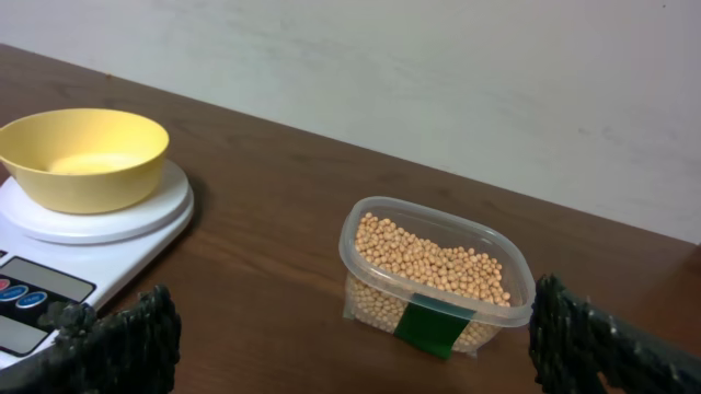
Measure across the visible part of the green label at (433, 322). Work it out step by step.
Actual span ≈ 4.5 cm
Endpoints: (406, 309), (458, 335)
Span in pixels = √((458 - 406)² + (335 - 309)²) = 58 px
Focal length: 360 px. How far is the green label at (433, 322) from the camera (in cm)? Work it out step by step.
Depth = focal length · actual span / span in pixels = 360 · 4.5 / 58 = 27.9 cm
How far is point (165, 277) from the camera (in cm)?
29.6
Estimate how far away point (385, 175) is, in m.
0.538
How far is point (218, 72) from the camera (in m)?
0.590
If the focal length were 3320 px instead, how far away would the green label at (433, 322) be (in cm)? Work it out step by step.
Depth = focal length · actual span / span in pixels = 3320 · 4.5 / 58 = 257.6 cm
